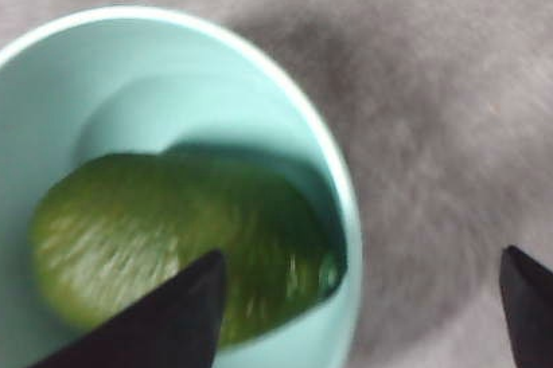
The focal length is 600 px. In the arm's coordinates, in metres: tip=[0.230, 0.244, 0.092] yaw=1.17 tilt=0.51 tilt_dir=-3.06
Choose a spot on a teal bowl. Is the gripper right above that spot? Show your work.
Teal bowl: at (117, 78)
Spot straight below the gripper: (415, 234)
Offset right in the picture ≈ -0.084 m
Offset up in the picture ≈ 0.046 m
Picture right, in the arm's axes = (cos(yaw), sin(yaw)) = (cos(1.17), sin(1.17)) = (0.390, 0.921)
Picture up, in the arm's axes = (-sin(yaw), cos(yaw)) = (-0.921, 0.390)
Move = offset right × picture right + offset up × picture up = -0.084 × (0.390, 0.921) + 0.046 × (-0.921, 0.390) = (-0.075, -0.059) m
Goal = tip + move = (0.230, 0.244) + (-0.075, -0.059) = (0.155, 0.185) m
Length of the move = √((-0.075)² + (-0.059)²) = 0.095 m
Lined up (within 0.02 m)? 0.095 ≥ 0.02, so no
